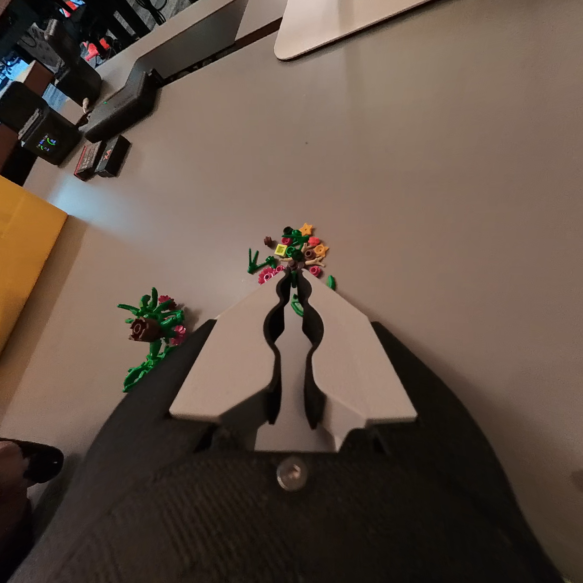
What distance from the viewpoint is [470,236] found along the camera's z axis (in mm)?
135

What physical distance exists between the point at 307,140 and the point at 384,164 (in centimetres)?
7.4

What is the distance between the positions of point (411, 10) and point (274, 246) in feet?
0.706

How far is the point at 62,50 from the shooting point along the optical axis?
438 millimetres

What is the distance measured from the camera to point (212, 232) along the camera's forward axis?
0.757 feet

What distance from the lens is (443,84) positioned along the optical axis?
17.1 cm

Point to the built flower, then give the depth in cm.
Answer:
(153,326), 17.1 cm

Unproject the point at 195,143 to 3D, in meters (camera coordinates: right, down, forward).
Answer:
(-0.106, -0.163, 0.290)

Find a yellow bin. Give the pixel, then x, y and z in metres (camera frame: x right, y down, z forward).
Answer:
(15,269), at (-0.359, -0.029, 0.343)

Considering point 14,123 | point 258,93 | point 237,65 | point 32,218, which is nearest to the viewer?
point 258,93

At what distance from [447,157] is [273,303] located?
0.141 metres

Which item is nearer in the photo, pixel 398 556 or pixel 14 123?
pixel 398 556

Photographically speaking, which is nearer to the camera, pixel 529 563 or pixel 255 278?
pixel 529 563

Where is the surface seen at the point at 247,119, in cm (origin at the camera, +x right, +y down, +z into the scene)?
(-4.4, -17.1, 26.0)

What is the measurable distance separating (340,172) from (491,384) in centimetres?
15.6

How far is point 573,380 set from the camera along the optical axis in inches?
4.01

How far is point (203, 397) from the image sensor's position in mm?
68

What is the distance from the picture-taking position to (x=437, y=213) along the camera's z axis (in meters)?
0.147

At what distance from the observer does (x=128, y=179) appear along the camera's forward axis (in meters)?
0.337
